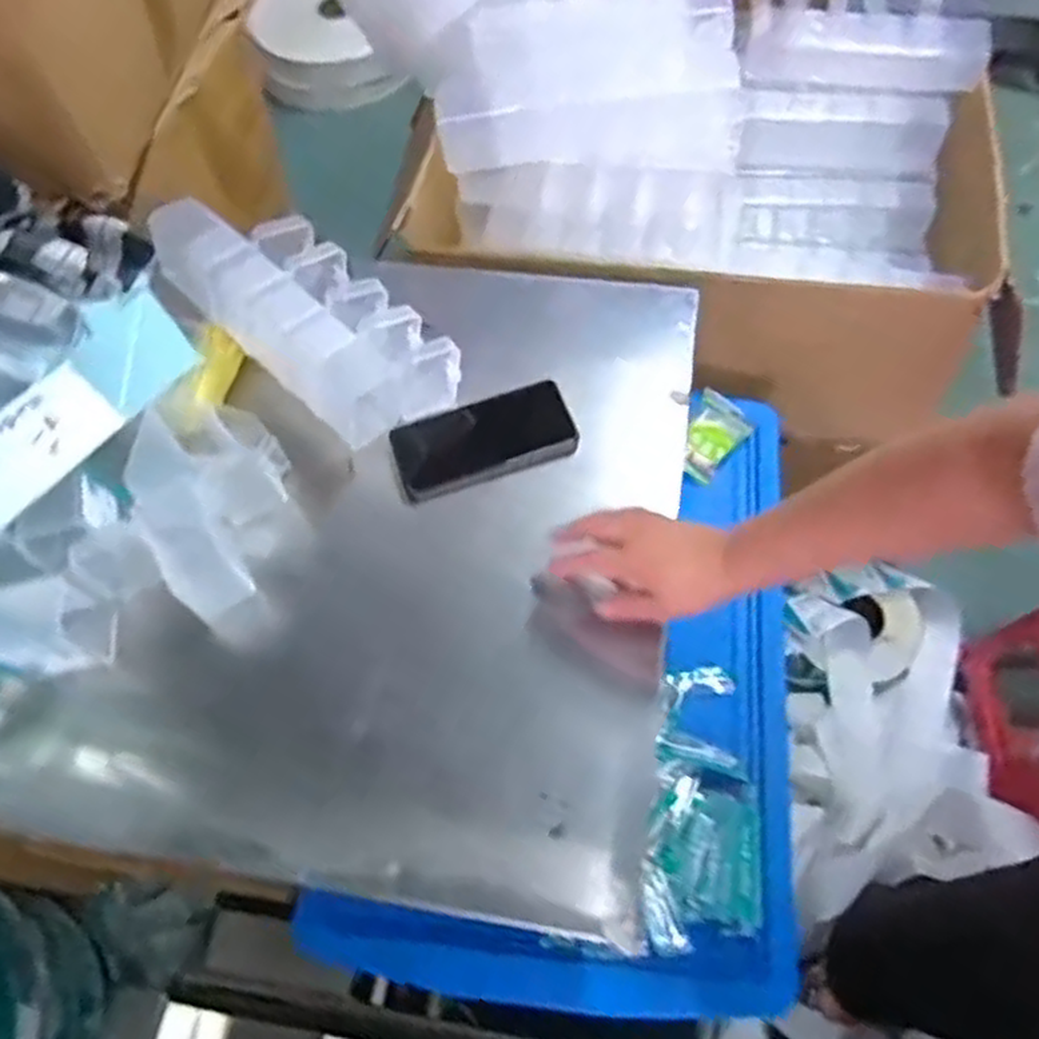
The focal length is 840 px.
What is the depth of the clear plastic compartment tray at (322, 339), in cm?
77.3
